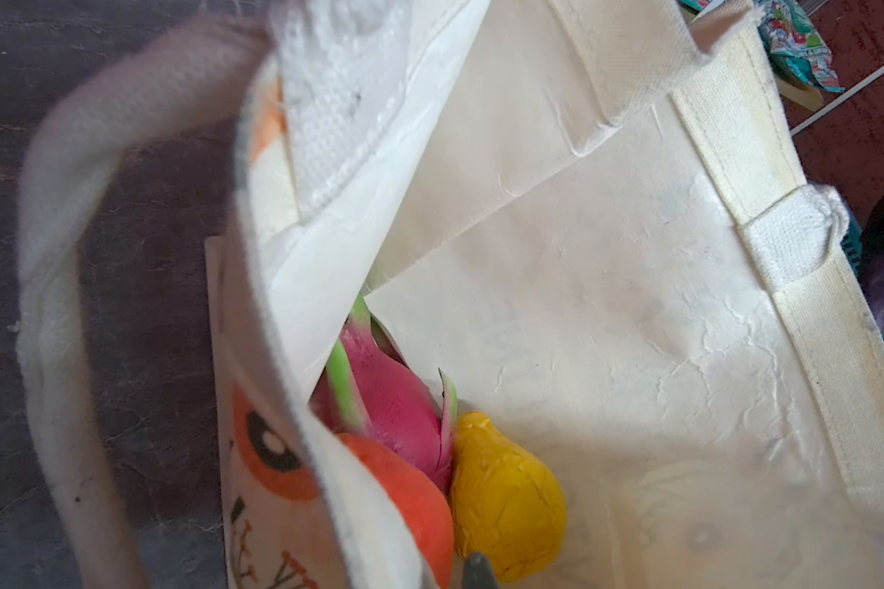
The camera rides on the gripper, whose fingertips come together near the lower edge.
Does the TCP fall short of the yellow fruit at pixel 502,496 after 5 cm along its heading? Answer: Yep
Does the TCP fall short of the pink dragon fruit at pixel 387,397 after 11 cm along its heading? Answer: Yep
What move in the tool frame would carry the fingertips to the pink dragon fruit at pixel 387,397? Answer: Left: 23 mm, down: 65 mm and forward: 141 mm
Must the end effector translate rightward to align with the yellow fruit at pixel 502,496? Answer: Yep
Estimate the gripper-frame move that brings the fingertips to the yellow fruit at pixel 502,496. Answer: Right: 34 mm, down: 108 mm and forward: 121 mm
